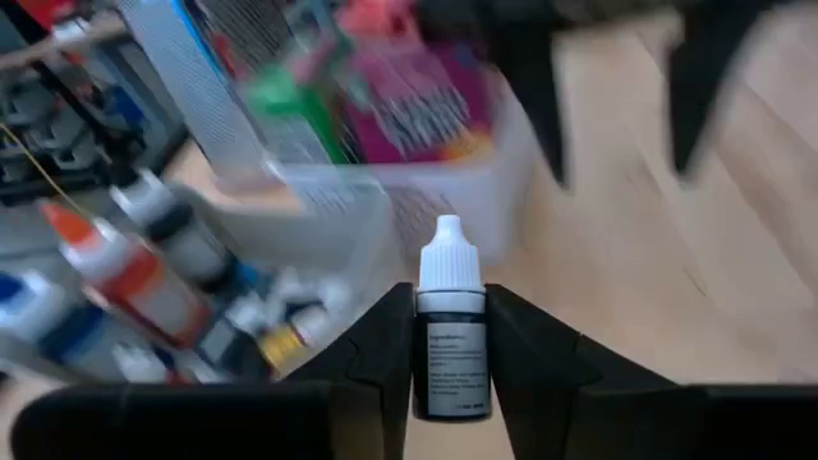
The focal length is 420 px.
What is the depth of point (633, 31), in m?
0.419
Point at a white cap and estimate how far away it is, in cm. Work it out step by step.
Location: (450, 260)
Edge pixels: (421, 254), (477, 253)
Apparent span = sqrt((477 - 421)**2 + (254 - 253)**2) = 56 px
Physical span ~ 1.4 cm
Depth = focal length * physical span / apparent span = 420 * 1.4 / 56 = 10.5 cm
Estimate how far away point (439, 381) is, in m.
0.089
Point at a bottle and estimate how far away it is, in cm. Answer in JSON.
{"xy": [453, 390], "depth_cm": 8.8}
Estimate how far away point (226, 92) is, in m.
0.351
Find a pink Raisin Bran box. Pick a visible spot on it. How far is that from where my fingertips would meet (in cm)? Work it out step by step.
Where the fingertips would meet: pixel (450, 306), depth ~ 11.0 cm
Pink Raisin Bran box: pixel (418, 120), depth ~ 22.3 cm
Ahead = object depth - fingertip depth = 22.3 - 11.0 = 11.3 cm
Right of the fingertips ~ -0.7 cm
Down from the fingertips ~ -8.0 cm
Total distance = sqrt(ahead**2 + right**2 + down**2) = sqrt(11.3**2 + (-0.7)**2 + (-8.0)**2) = 13.9 cm
